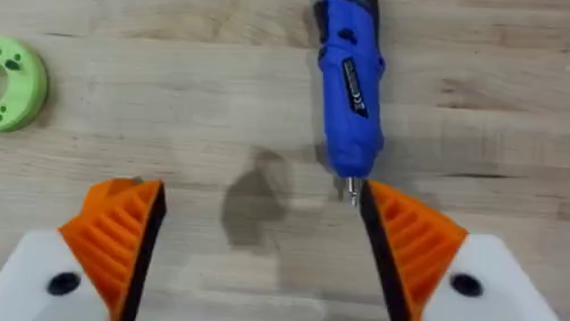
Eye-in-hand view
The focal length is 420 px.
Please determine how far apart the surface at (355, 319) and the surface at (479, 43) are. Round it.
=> ~27 centimetres
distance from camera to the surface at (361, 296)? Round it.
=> ~38 centimetres
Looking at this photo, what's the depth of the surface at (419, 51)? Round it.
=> ~39 centimetres
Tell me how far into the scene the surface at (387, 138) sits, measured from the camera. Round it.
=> ~39 centimetres
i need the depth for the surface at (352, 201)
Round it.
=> ~39 centimetres
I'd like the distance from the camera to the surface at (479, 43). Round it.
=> ~39 centimetres
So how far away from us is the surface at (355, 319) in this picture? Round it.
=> ~38 centimetres
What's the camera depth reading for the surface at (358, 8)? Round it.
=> ~35 centimetres
